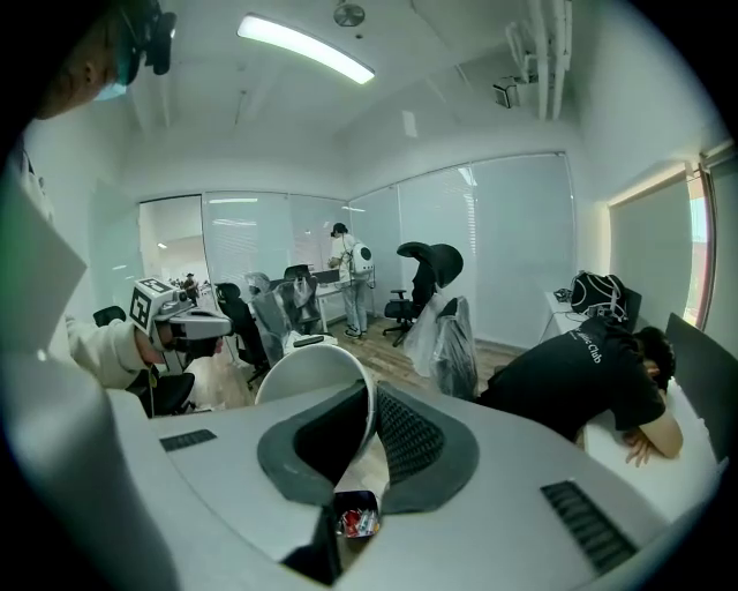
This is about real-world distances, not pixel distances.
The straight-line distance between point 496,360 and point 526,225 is 5 feet.
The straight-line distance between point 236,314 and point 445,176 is 10 feet.
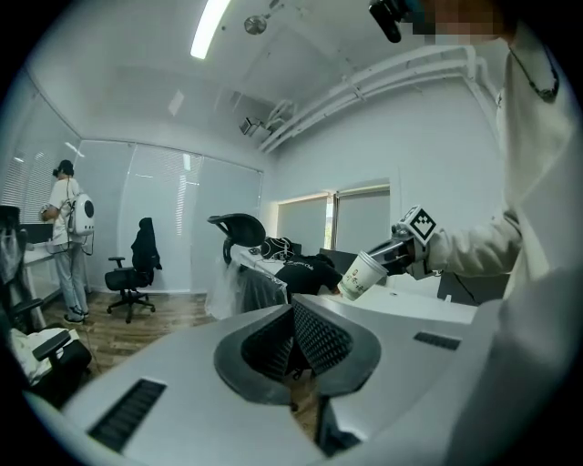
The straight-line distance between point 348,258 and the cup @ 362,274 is 4 feet.
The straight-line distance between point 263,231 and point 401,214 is 4 feet.
